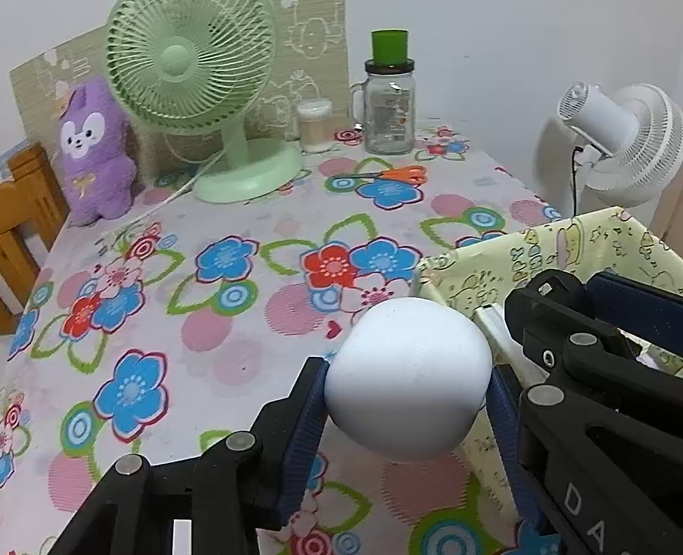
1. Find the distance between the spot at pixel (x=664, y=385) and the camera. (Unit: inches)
2.1 in
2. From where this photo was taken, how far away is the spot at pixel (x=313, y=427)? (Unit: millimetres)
99 mm
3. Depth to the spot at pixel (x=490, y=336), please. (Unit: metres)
0.244 m
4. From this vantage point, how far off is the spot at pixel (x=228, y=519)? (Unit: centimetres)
5.9 cm
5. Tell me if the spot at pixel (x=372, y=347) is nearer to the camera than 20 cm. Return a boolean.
true
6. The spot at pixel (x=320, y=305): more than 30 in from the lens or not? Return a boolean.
false
